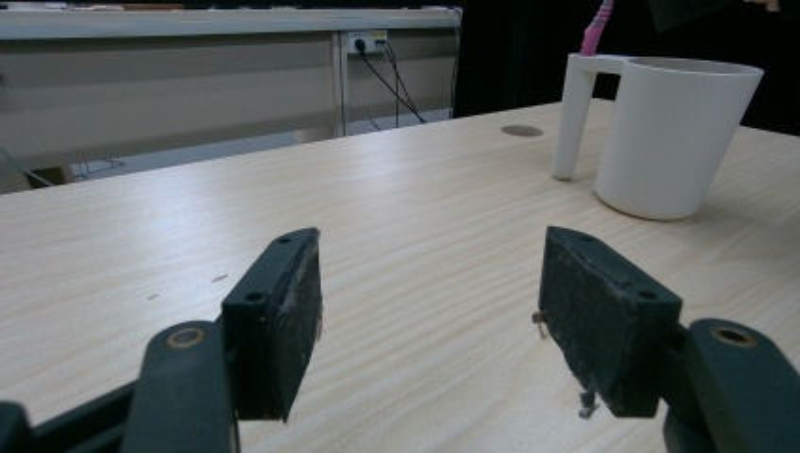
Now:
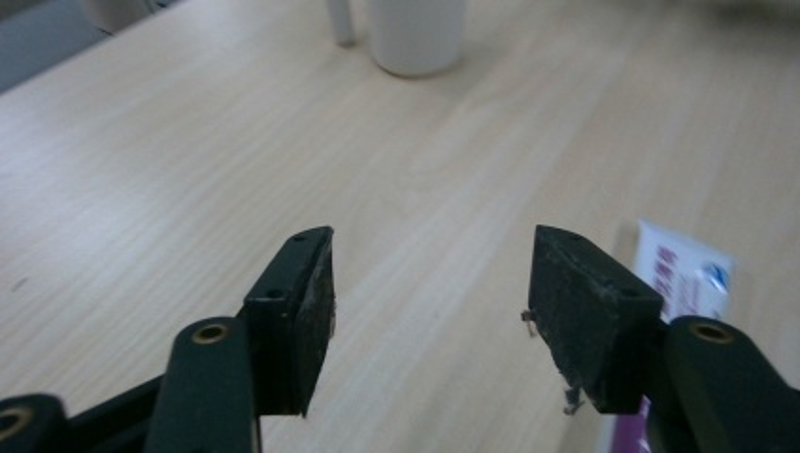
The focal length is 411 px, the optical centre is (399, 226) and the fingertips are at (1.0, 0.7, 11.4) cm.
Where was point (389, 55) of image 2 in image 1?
[615, 190]
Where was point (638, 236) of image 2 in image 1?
out of view
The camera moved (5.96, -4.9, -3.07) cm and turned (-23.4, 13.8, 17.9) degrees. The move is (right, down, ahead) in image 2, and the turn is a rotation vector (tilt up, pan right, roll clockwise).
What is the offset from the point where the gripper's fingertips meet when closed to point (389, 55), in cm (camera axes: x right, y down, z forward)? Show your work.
In image 1: (615, 190)
Lens distortion: small
Corrected for the turn = (615, 190) rotated by (23.4, -13.8, -17.9) degrees = (475, -39)
Parallax in y = -39 - 55 = -94 px
Pixels from centre = -39 - 226 = -265 px
Depth = (focal length * move down - pixels from centre * move ahead) / parallax = (411 * (-4.9) - (-265) * (-3.07)) / (-94) = (-2013.9 - 813.55) / (-94) = -2827.45 / (-94) = 30.1 cm
Right of the camera = (x - centre x) * depth / focal length = (389 - 399) * 30.1 / 411 = -0.7 cm
Down from the camera = (y - centre y) * depth / focal length = (55 - 226) * 30.1 / 411 = -12.5 cm
From the fingertips = (right, down, depth) - fingertips = (-0.7, -12.5, 30.1) - (1.0, 0.7, 11.4) = (-1.7, -13.2, 18.7) cm
If I closed now, would that point be between the fingertips? no
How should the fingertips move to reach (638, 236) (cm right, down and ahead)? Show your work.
In image 1: out of view, so can't triangulate
Depth ≈ 21.6 cm
Right of the camera = (x - centre x) * depth / focal length = (638 - 399) * 21.6 / 411 = 12.6 cm
Down from the camera = (y - centre y) * depth / focal length = (236 - 226) * 21.6 / 411 = 0.5 cm
From the fingertips = (right, down, depth) - fingertips = (12.6, 0.5, 21.6) - (1.0, 0.7, 11.4) = (11.6, -0.2, 10.2) cm
If I closed now, would that point be between the fingertips? no
